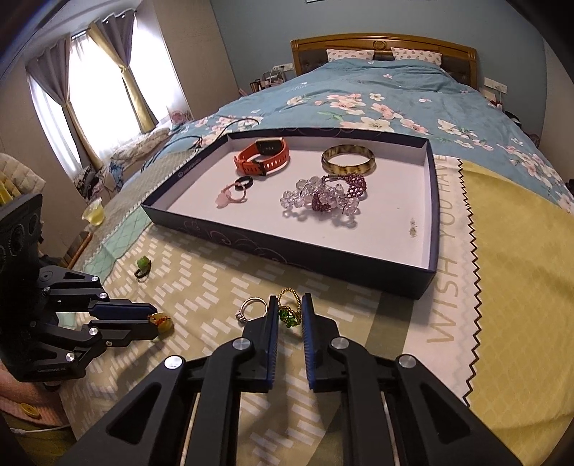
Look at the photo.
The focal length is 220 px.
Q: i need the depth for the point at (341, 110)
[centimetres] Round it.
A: 50
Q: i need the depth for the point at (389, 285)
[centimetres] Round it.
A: 12
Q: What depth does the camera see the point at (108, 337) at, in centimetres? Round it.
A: 10
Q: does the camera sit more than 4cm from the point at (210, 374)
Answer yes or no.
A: Yes
